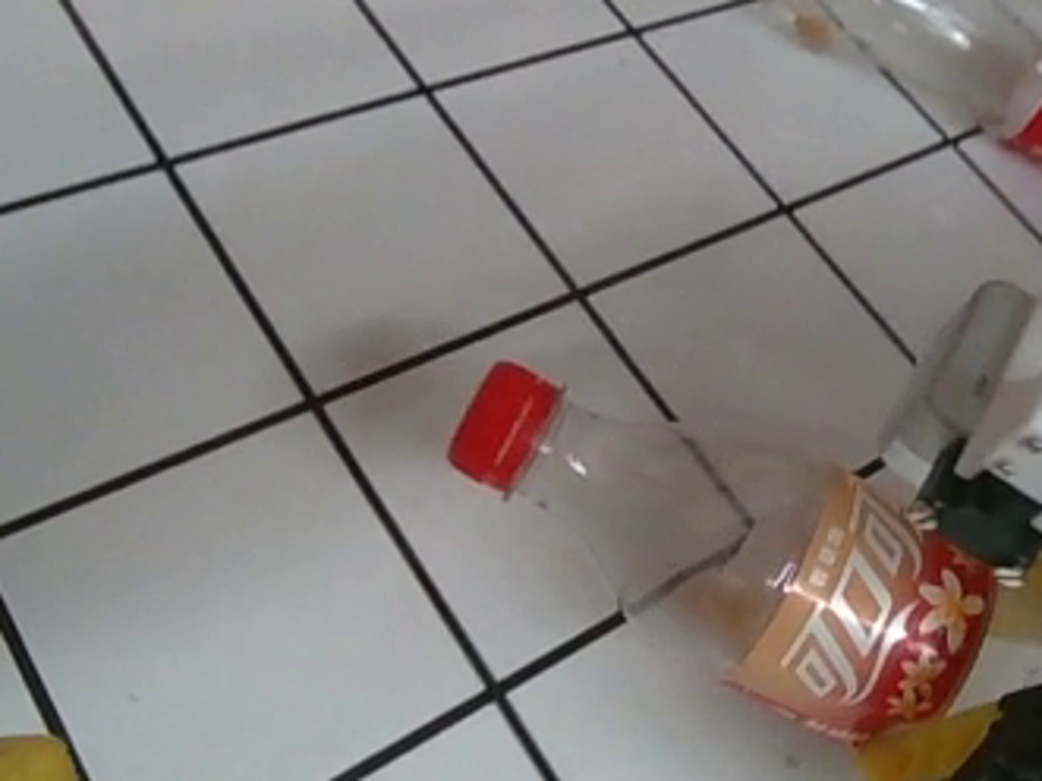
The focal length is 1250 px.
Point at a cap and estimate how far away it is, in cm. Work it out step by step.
Position in the image: (508, 417)
Edge pixels: (475, 476), (533, 371)
Apparent span = sqrt((533 - 475)^2 + (476 - 371)^2) = 120 px
Real span: about 2.9 cm
Distance = focal length * real span / apparent span = 1250 * 2.9 / 120 = 30.2 cm
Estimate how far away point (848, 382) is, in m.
0.431
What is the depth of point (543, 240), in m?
0.429
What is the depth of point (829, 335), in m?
0.441
